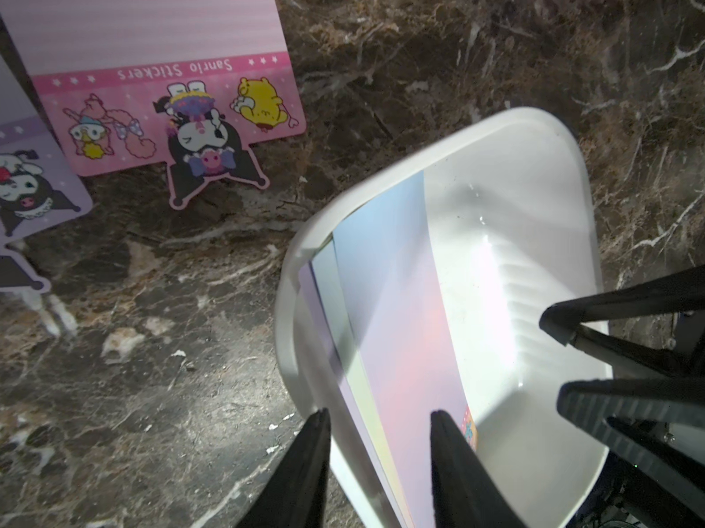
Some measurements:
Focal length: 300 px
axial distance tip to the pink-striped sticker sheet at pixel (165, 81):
78 millimetres.
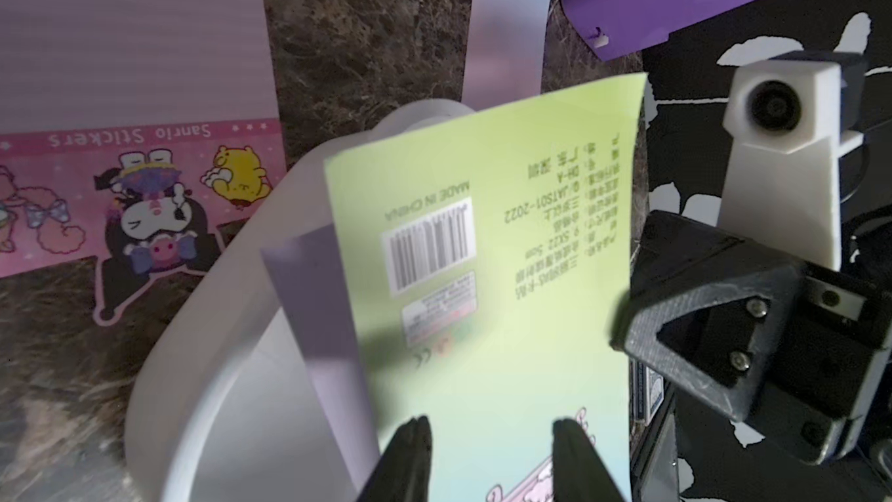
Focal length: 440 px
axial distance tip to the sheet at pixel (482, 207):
30 millimetres.
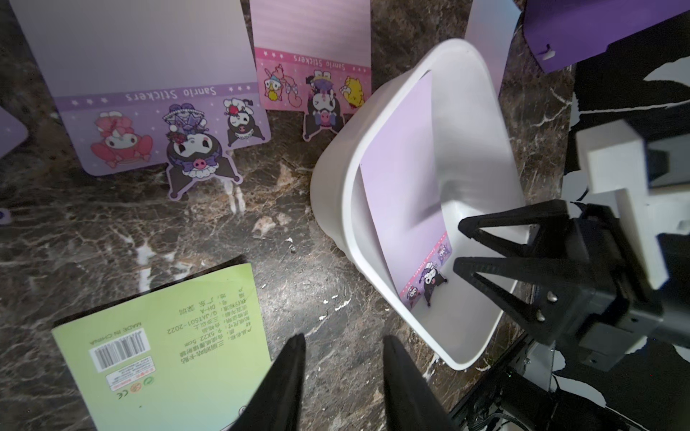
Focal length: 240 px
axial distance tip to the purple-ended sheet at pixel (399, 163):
132 millimetres.
